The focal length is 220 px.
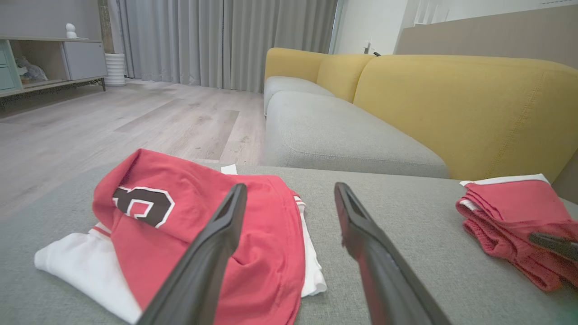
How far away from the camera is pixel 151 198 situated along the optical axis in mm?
200

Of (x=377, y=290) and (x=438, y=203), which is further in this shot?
(x=438, y=203)

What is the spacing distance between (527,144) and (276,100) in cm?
106.2

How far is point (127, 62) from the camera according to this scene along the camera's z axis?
3.046 metres

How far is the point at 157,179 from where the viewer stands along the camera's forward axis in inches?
8.33

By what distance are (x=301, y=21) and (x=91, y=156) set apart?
3.132 meters

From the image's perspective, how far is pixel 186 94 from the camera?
102.92 inches

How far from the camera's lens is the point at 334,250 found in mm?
236

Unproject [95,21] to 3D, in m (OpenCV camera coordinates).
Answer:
(-2.191, -1.708, 2.348)

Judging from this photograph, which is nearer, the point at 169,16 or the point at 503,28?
the point at 503,28

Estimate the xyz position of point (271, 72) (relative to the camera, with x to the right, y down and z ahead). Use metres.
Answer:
(-0.225, -1.264, 2.785)

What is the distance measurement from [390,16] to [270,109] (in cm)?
139.5

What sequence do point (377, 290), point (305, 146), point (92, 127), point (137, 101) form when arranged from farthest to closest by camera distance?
point (137, 101)
point (92, 127)
point (305, 146)
point (377, 290)

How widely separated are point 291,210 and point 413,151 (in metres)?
0.596

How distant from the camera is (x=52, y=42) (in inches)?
65.11

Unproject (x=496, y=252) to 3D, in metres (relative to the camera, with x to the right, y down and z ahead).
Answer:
(0.239, 0.092, 0.246)

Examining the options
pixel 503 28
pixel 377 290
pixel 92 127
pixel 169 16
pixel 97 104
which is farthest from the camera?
pixel 169 16

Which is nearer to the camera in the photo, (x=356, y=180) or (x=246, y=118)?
(x=356, y=180)

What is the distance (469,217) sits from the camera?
0.289 m

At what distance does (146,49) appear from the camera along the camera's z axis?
9.888 feet

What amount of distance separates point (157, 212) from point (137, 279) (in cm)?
5.4

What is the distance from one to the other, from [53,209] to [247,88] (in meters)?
3.465

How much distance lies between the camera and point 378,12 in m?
1.916
